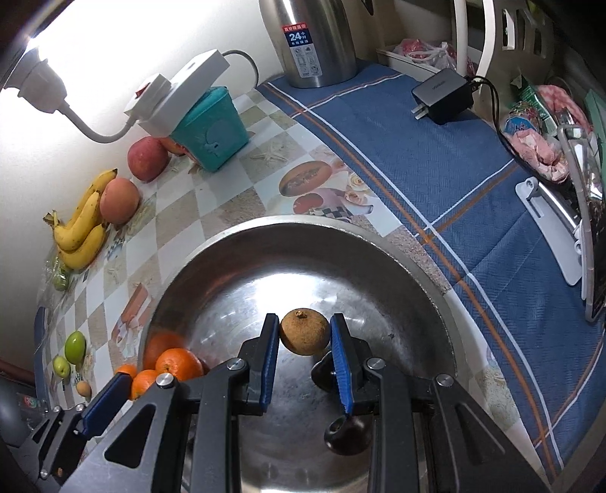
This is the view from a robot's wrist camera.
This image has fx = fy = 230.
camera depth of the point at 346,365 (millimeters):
80
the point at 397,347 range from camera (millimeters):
132
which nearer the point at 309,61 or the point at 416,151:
point at 416,151
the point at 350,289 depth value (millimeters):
156
